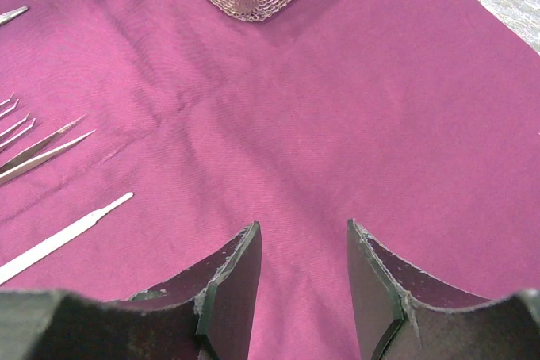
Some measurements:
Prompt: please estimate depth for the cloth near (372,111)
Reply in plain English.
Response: The cloth near (372,111) has a depth from the camera of 29.7 cm.

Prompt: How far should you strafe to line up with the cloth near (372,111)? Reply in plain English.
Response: In the left-right direction, the cloth near (372,111) is displaced from the claw by 5.8 cm to the right.

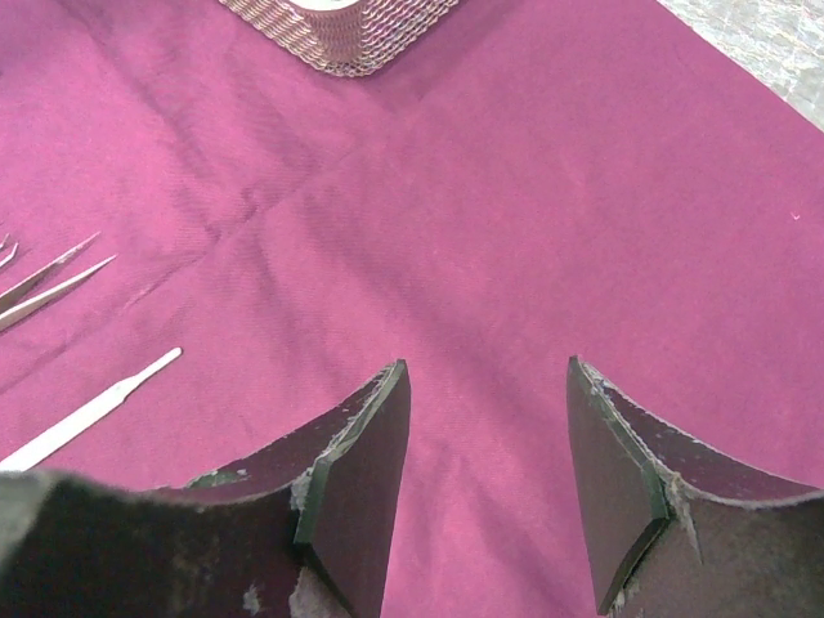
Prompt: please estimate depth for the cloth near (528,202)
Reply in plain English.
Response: The cloth has a depth from the camera of 31.8 cm.

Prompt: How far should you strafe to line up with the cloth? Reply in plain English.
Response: In the left-right direction, the cloth is displaced from the claw by 2.2 cm to the right.

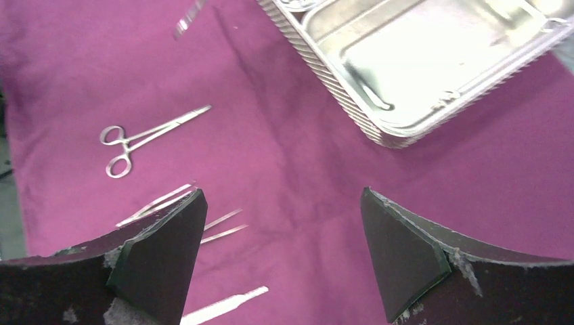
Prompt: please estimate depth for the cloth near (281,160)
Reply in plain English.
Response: The cloth has a depth from the camera of 31.2 cm.

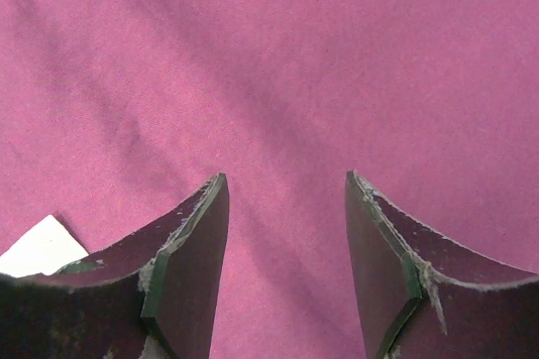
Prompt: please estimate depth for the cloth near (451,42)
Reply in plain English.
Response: The cloth near (451,42) has a depth from the camera of 22.6 cm.

